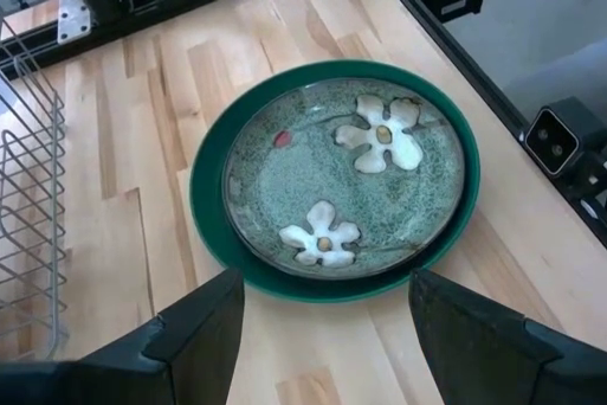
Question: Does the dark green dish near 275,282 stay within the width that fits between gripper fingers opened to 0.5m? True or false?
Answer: true

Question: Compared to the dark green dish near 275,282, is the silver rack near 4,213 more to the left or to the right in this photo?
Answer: left

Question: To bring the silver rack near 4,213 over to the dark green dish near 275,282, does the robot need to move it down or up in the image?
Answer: down

